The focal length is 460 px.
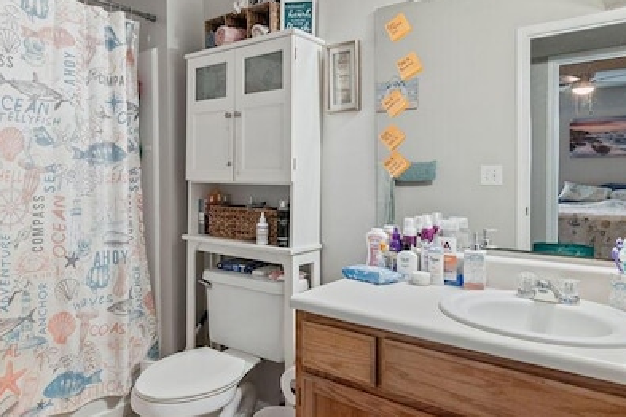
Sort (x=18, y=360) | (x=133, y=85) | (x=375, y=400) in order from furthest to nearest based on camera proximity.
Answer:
(x=133, y=85)
(x=18, y=360)
(x=375, y=400)

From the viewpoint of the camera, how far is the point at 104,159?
2.06 m

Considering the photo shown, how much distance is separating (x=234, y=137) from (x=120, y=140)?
1.89 ft

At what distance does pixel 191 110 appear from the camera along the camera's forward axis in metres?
2.21

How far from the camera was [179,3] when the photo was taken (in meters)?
2.29

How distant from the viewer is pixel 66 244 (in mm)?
1924

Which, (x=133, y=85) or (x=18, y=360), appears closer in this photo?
(x=18, y=360)

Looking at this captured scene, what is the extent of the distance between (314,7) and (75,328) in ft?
5.94

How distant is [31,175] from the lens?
5.86ft

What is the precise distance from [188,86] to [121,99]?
337 mm

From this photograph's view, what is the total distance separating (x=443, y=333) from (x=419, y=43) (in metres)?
1.10

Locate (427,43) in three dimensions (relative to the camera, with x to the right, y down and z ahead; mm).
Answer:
(419, -628, 1791)

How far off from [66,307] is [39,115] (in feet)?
2.83

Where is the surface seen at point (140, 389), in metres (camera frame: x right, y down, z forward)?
(-0.65, 0.67, 1.69)

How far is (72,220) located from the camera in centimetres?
194

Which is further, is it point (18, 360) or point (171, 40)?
point (171, 40)

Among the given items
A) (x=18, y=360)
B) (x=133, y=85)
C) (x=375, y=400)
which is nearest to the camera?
(x=375, y=400)

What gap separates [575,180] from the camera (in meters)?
1.58

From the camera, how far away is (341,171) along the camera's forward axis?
6.74 ft

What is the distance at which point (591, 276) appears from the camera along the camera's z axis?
61.2 inches

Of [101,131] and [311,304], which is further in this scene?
[101,131]

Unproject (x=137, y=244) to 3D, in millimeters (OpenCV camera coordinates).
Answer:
(-897, 181, 2244)

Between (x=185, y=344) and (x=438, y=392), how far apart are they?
1531mm
